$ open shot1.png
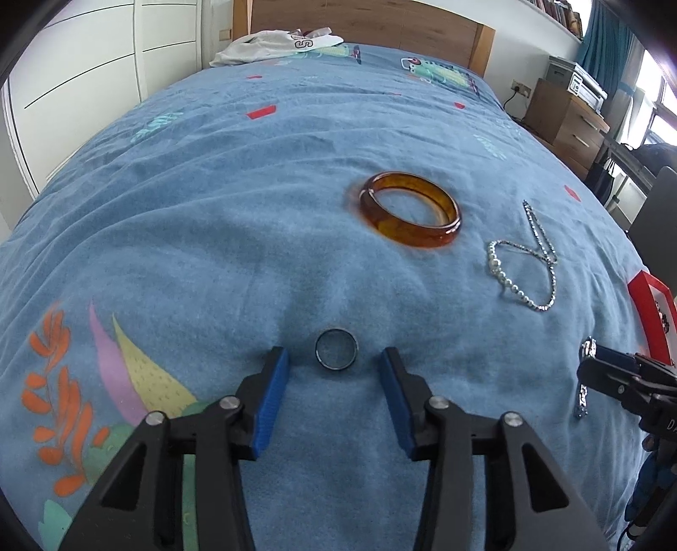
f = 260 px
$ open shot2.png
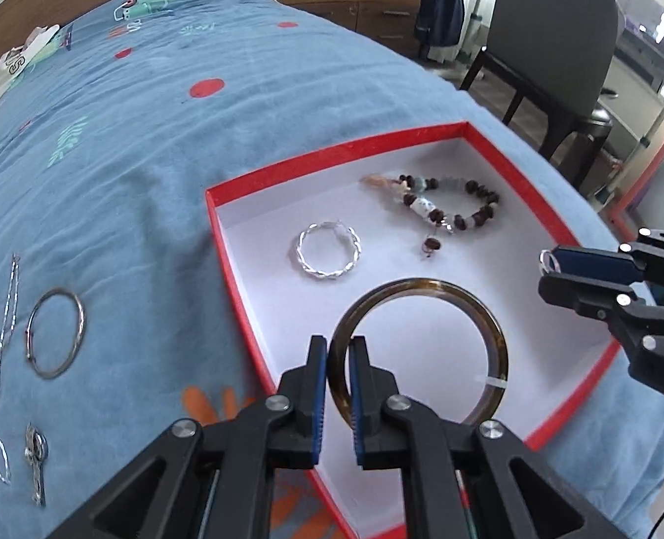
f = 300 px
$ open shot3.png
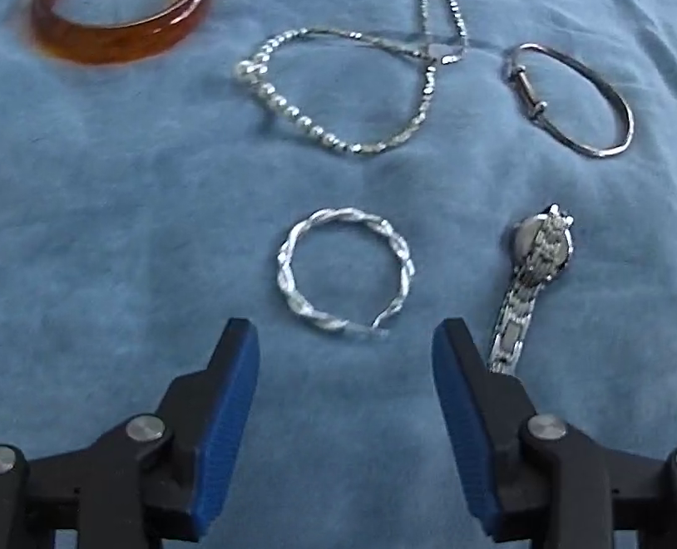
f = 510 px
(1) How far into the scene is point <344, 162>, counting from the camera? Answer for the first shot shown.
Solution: Roughly 201 mm
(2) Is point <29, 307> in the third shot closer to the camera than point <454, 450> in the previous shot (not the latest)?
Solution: No
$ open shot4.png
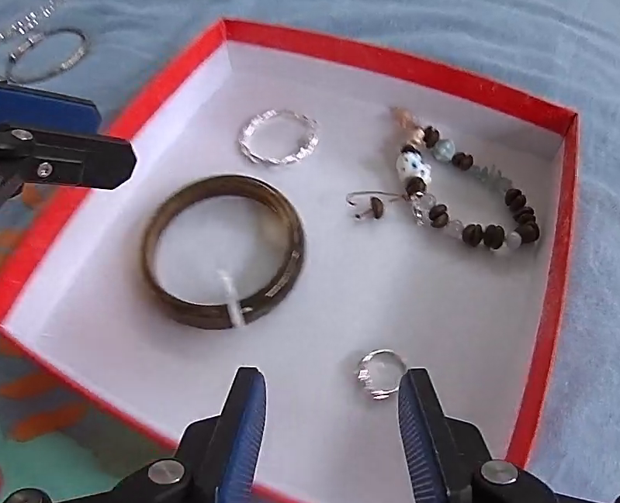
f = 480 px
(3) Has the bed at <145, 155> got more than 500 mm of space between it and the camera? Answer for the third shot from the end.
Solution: No
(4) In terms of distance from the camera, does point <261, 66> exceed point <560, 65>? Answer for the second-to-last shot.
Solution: No
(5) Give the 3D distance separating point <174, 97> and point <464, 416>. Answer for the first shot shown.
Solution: Roughly 700 mm
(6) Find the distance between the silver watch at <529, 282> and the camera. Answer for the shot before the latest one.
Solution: Roughly 162 mm
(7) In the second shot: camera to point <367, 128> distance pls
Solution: Roughly 247 mm
